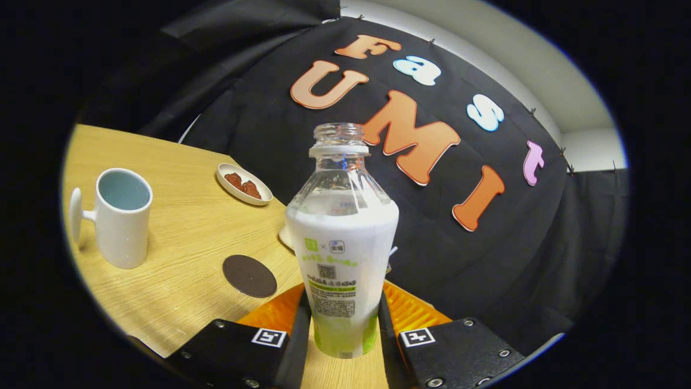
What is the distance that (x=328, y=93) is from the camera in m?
0.694

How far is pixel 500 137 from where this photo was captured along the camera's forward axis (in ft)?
2.070

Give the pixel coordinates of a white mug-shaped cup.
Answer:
(118, 218)

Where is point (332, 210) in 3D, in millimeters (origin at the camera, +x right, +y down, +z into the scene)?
(-5, 7, 81)

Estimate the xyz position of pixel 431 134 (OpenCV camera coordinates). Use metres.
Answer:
(0.312, -0.254, 0.636)

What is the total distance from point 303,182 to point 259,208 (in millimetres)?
259

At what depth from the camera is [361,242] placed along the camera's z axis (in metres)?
0.080

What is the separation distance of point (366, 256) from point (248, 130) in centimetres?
85.7

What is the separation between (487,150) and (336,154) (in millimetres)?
819

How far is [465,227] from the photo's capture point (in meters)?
0.615

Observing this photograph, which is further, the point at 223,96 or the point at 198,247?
the point at 223,96

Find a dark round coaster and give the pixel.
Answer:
(249,276)

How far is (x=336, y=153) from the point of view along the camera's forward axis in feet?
0.291

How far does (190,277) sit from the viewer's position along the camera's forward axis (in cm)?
17.2

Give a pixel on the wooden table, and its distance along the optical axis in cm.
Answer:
(185, 243), 21.6 cm

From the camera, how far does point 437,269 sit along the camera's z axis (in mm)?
621

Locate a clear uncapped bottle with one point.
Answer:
[341,243]

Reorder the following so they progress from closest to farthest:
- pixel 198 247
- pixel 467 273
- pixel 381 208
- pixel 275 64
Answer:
pixel 381 208 → pixel 198 247 → pixel 467 273 → pixel 275 64

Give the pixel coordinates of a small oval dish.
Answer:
[244, 184]

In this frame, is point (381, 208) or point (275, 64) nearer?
point (381, 208)

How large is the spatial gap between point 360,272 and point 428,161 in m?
0.639

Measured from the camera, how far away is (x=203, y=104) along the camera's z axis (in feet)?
2.337
